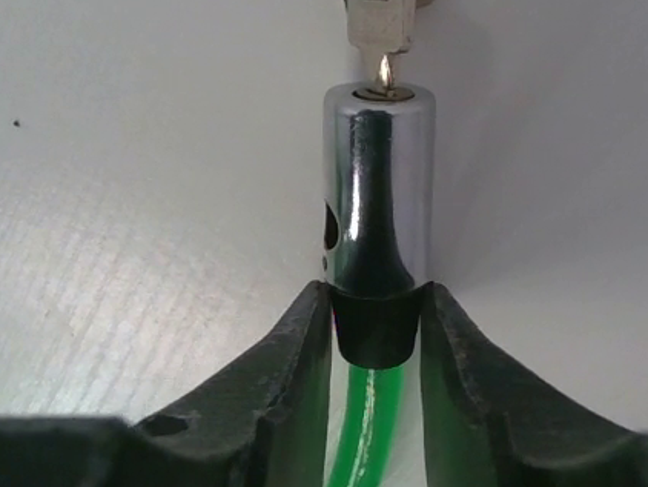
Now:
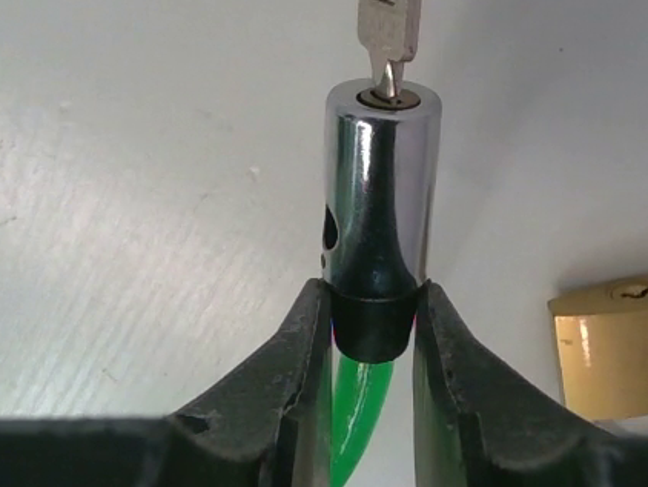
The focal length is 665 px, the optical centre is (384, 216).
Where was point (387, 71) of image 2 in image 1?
moved
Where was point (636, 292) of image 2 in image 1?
out of view
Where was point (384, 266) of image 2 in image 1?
moved
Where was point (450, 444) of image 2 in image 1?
on the gripper
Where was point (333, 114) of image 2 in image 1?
moved
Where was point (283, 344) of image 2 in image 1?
on the gripper
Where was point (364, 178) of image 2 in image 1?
moved
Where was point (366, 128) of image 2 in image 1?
moved
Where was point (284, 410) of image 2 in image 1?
on the gripper
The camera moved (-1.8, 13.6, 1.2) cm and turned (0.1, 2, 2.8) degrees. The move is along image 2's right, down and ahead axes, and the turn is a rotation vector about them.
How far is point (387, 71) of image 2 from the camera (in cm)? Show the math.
In image 1: it moved, so can't triangulate
Depth ≈ 12.0 cm
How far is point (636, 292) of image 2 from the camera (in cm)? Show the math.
In image 1: out of view, so can't triangulate
Depth ≈ 19.5 cm
